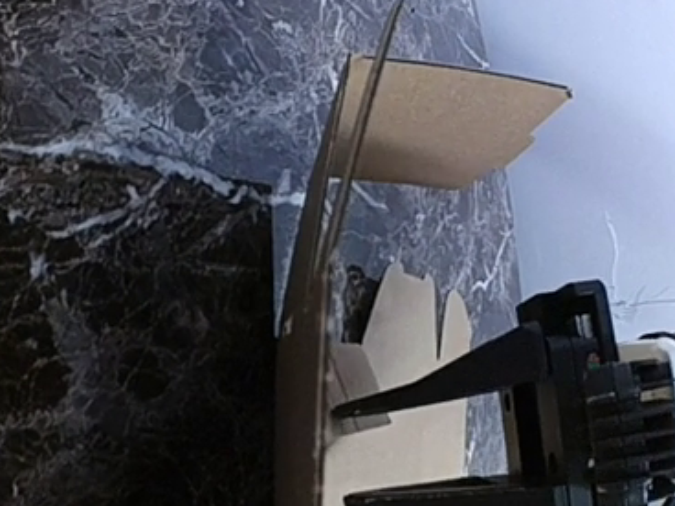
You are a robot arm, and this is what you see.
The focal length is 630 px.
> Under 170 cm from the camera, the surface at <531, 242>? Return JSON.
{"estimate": true}
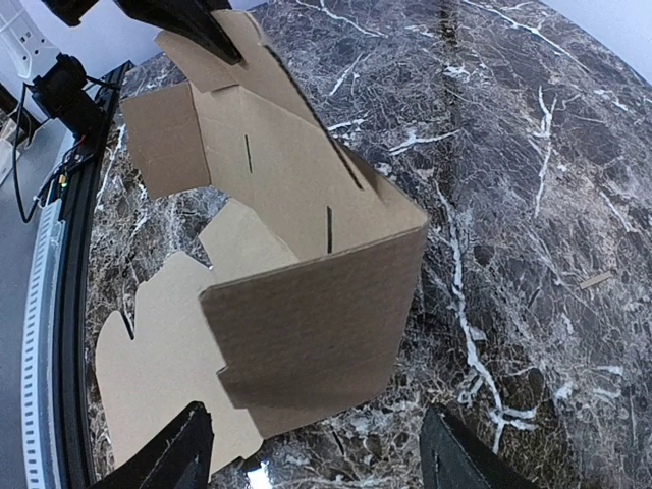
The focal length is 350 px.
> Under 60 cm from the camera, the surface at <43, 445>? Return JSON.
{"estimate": true}
